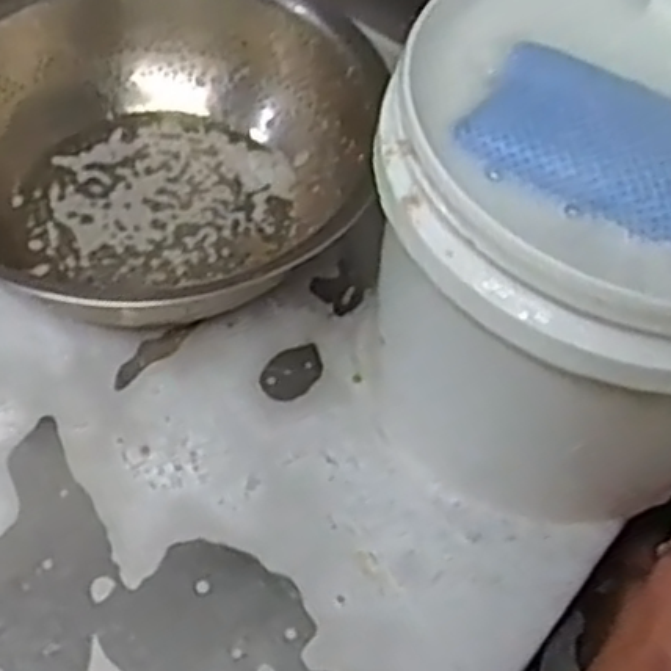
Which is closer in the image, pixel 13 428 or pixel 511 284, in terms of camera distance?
pixel 511 284

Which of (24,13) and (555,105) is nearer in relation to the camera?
(555,105)

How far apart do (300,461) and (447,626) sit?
0.111 meters

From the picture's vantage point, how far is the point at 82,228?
23.87 inches

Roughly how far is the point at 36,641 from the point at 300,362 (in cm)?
19.9

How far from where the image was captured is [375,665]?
478mm

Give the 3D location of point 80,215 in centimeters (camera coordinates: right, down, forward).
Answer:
(-15.5, -7.3, 61.2)

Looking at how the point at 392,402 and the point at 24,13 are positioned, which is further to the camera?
the point at 24,13

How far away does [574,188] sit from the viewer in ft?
1.339

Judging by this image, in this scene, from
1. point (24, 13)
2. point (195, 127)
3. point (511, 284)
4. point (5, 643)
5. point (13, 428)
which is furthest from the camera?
point (195, 127)

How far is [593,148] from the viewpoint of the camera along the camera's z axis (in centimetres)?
40.0

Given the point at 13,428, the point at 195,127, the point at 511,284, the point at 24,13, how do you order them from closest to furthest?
the point at 511,284, the point at 13,428, the point at 24,13, the point at 195,127

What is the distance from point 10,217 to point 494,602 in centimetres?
35.0

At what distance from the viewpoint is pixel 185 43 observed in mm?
658

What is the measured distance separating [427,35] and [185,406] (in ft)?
0.774

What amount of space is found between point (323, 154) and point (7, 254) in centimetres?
19.8

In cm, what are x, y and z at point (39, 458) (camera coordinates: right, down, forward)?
(-15.4, 6.4, 52.6)

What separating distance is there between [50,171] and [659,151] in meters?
0.380

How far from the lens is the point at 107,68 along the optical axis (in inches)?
25.55

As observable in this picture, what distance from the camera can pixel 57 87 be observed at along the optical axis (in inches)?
24.87

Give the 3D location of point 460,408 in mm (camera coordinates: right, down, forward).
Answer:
(62, 36, 510)

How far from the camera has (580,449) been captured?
49.3 centimetres

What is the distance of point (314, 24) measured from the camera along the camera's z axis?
603mm
